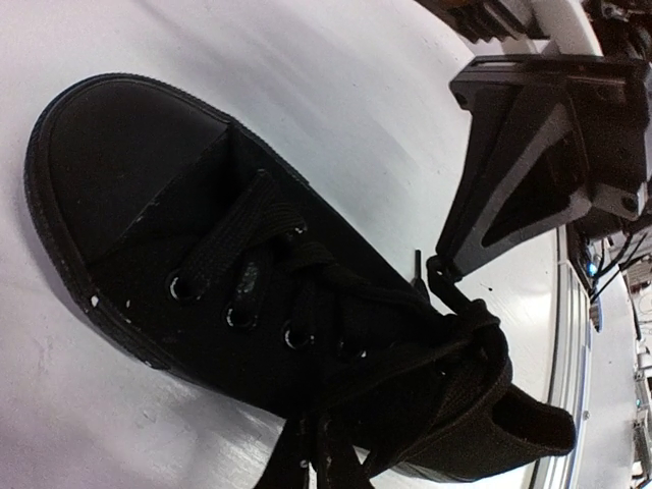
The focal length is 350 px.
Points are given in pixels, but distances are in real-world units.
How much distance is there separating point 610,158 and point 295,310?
0.142 m

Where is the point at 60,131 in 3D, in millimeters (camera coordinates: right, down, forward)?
(-69, -28, 72)

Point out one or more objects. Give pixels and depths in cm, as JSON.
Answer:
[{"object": "knot", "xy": [478, 325], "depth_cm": 10.3}]

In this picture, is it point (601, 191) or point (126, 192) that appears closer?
point (126, 192)

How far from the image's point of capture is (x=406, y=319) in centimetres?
10.3

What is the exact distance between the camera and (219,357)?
8.6 cm

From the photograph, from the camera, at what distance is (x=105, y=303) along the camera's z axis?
0.076 metres

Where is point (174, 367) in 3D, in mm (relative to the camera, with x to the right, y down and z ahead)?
(-40, 37, 88)

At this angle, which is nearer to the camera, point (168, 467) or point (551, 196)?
point (168, 467)

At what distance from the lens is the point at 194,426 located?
0.107 m

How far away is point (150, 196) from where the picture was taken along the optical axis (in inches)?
3.20

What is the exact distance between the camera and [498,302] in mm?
241

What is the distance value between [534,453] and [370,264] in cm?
11.4

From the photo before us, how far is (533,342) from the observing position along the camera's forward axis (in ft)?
0.850

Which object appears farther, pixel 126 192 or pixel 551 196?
pixel 551 196

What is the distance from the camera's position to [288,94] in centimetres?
19.1

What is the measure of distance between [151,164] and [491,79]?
13.6 centimetres

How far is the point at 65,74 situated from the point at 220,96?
80 millimetres
